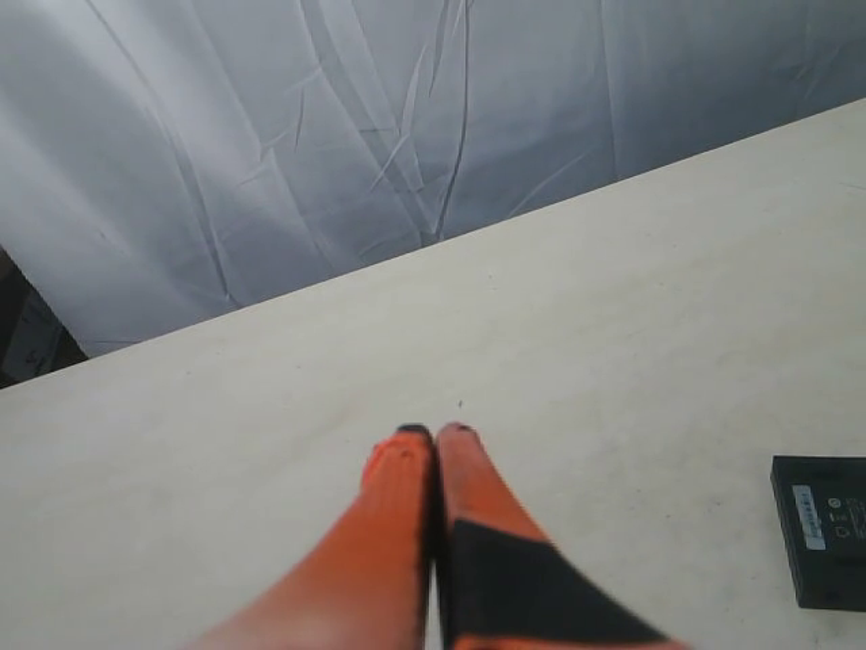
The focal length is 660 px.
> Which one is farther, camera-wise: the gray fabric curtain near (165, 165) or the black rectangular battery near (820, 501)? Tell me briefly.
That's the gray fabric curtain.
